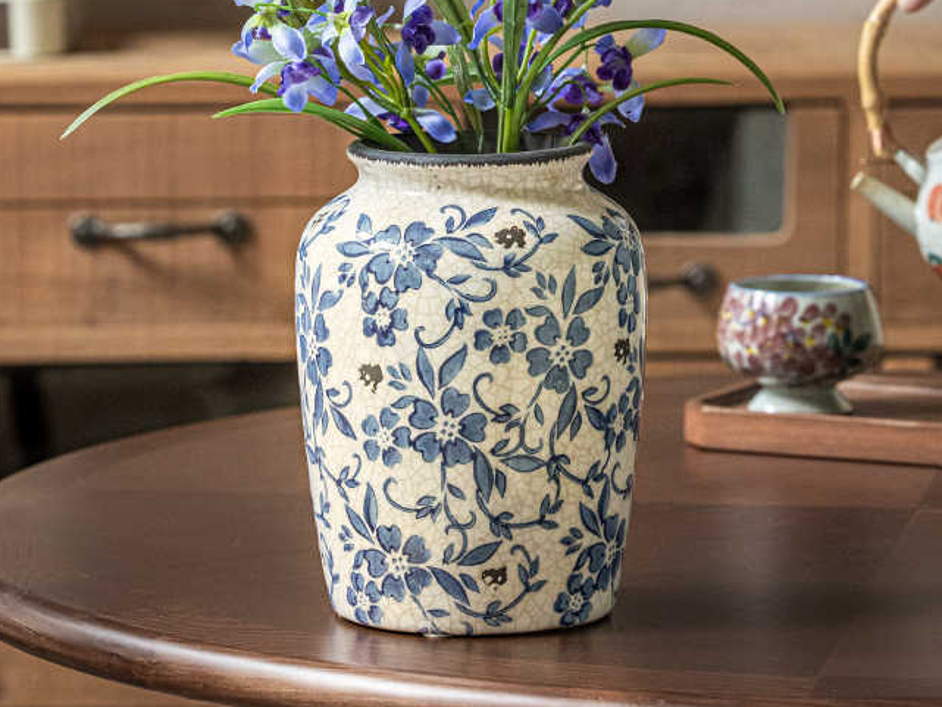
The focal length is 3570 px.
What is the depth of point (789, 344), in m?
2.168
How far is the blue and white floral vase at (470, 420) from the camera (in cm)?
176.7
